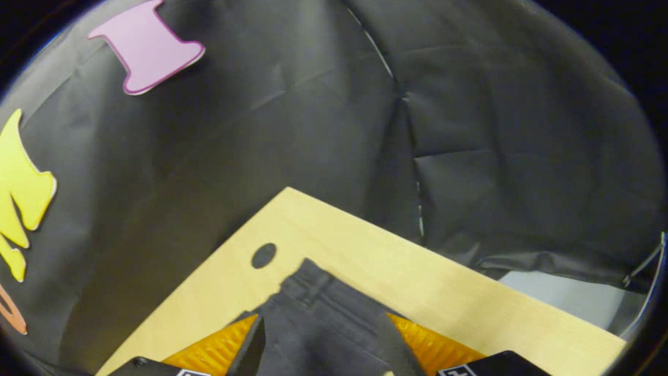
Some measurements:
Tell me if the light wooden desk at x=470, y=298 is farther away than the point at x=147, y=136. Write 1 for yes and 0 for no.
0
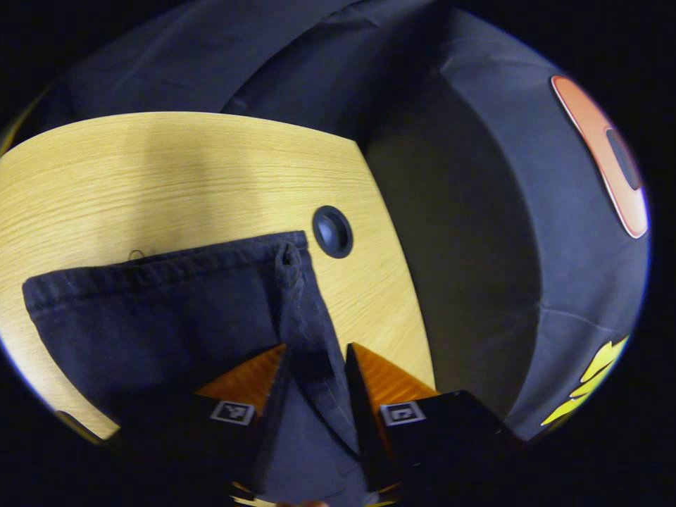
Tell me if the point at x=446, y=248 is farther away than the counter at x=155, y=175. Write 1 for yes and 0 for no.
1
